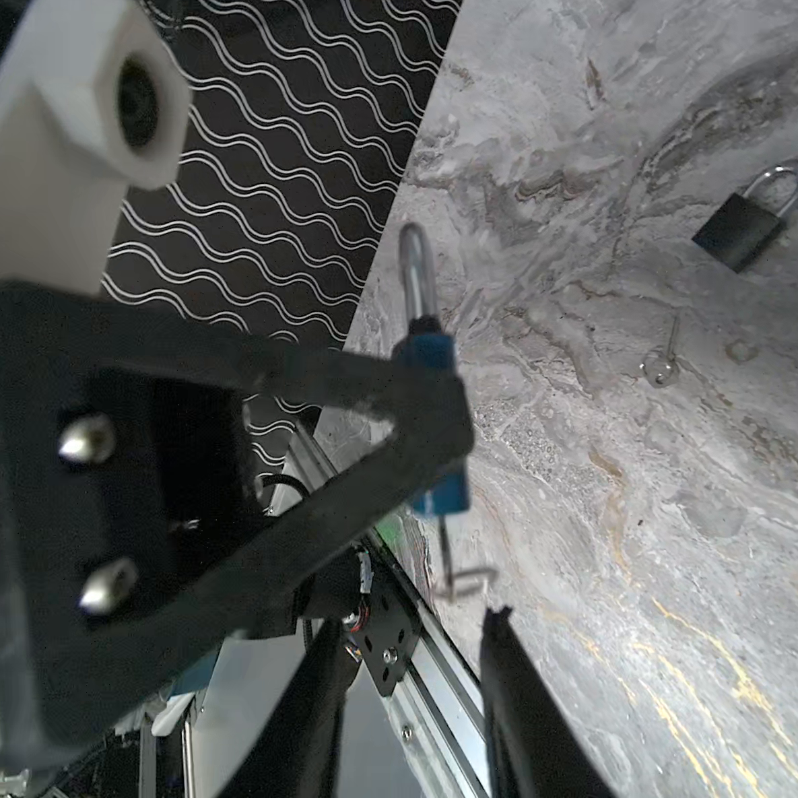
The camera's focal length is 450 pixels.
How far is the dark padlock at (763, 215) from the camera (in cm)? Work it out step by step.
Physical size ~ 2.7 cm
Endpoints: (739, 194), (780, 230)
Size in the image = sqrt((780 - 739)**2 + (230 - 194)**2) = 55 px
Distance from the camera = focal length * physical size / size in the image = 450 * 2.7 / 55 = 22.1 cm
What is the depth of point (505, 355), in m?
0.367
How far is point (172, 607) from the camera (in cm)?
6.9
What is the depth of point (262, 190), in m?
0.588
